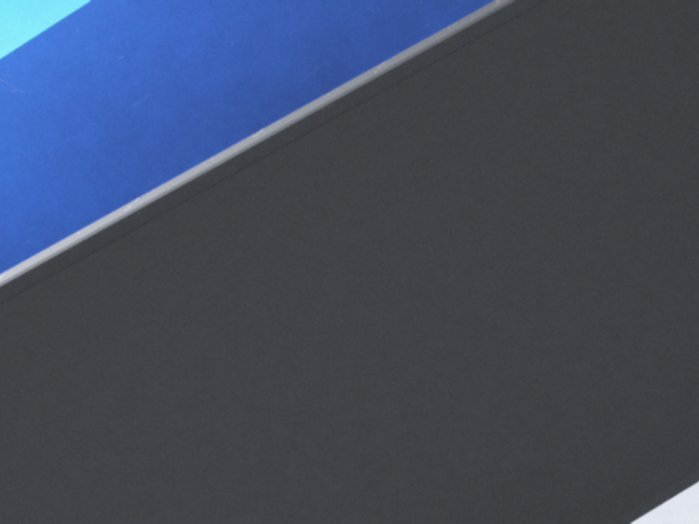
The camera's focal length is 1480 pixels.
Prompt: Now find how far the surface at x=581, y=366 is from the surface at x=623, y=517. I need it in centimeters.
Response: Somewhere around 13 cm.

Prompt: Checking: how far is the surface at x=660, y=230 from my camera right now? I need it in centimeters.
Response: About 79 cm.

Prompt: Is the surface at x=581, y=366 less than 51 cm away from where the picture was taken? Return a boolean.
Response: false

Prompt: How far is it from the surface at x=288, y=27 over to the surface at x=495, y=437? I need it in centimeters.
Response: I'd say 26 cm.

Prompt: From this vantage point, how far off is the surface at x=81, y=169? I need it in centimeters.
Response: Roughly 81 cm from the viewpoint.

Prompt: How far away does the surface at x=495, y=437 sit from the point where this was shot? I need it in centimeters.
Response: It's 81 cm away.

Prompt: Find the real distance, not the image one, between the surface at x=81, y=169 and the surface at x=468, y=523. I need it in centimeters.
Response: ~29 cm

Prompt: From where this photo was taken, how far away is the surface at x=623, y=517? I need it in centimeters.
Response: Somewhere near 89 cm.

